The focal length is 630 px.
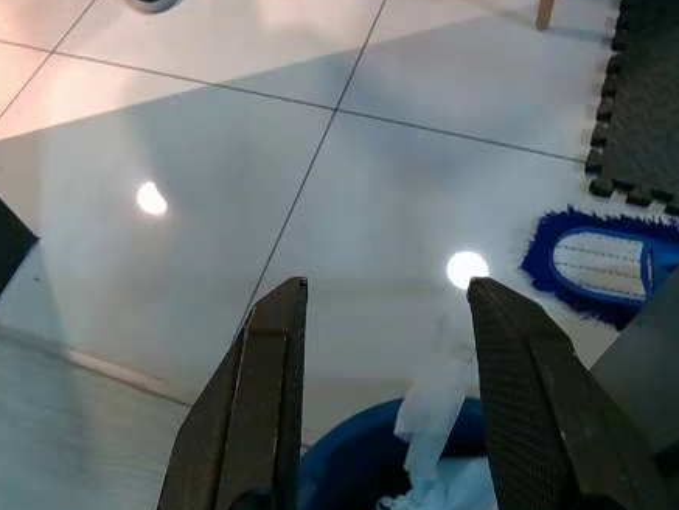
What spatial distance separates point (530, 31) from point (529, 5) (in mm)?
66

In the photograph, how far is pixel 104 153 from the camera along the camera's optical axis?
38.65 inches

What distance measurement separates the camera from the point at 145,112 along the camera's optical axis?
101.7 cm

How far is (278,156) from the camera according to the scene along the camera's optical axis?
37.67 inches

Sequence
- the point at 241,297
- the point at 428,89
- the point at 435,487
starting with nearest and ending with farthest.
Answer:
the point at 435,487
the point at 241,297
the point at 428,89

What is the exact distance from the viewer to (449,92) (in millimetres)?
993

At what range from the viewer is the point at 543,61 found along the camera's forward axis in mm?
1012

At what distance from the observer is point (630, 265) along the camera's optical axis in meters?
0.819

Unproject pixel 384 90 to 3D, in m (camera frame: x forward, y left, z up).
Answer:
(1.004, -0.073, 0.264)

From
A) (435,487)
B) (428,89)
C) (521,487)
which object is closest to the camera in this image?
(521,487)

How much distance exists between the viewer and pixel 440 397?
0.469 m

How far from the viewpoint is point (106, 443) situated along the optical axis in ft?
2.539

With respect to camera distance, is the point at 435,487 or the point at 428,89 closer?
the point at 435,487

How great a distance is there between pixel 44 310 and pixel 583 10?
0.981 metres

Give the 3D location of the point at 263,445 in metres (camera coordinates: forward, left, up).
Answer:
(0.074, 0.009, -0.022)

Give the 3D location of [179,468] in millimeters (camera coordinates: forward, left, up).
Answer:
(73, 18, -24)

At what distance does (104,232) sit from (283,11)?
50.8 cm

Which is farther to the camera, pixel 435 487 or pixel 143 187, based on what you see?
pixel 143 187

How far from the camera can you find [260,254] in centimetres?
88.0

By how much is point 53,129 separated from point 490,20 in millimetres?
752

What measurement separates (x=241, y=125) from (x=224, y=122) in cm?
2.9

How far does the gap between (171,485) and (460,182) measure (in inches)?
34.32
